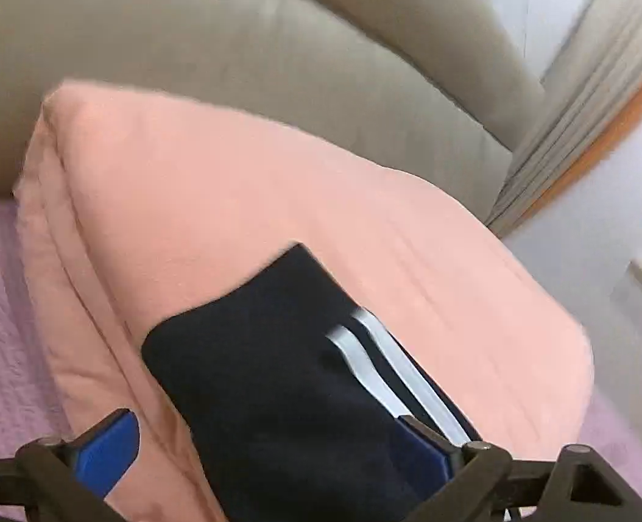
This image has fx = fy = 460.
dist the spot at pixel (311, 20) to the spot at pixel (529, 413)?
a: 1.03 m
b: 0.57 m

b: 0.57 m

Distance of the spot at pixel (311, 20) from the lens?
a: 0.60 m
b: 0.37 m

a: 0.60 m

Find the distance between the spot at pixel (521, 410) and the camera.
a: 0.17 m
b: 0.29 m

b: 0.29 m

Can you tell how far the spot at pixel (569, 198) is from the camera?
a: 1.71 m
b: 2.91 m

a: 1.71 m

How far is the spot at pixel (529, 413) from me, looking through this camera?
a: 0.30 m
b: 0.17 m

a: 0.30 m

Out of the spot at pixel (390, 370) and the spot at pixel (591, 410), which is closer in?
a: the spot at pixel (591, 410)
b: the spot at pixel (390, 370)

b: the spot at pixel (390, 370)

How far from the camera would you say the spot at pixel (281, 447) is?
a: 0.26 m
b: 0.17 m

b: 0.17 m

